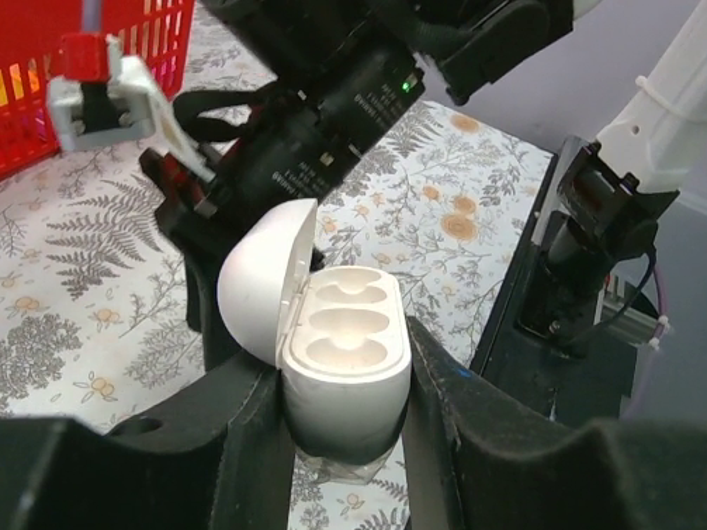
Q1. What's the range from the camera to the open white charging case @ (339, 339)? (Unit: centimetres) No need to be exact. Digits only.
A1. 11

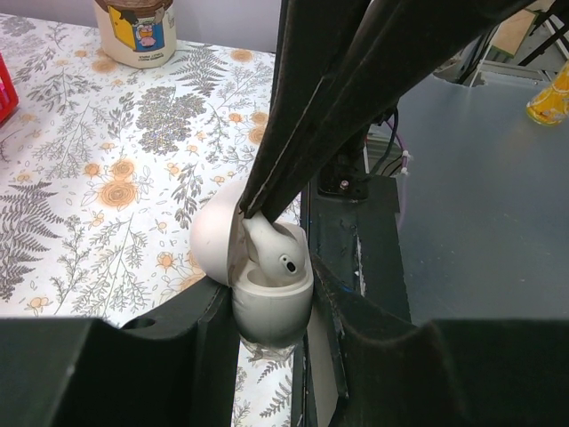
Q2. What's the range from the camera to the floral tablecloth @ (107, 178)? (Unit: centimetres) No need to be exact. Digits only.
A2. 45

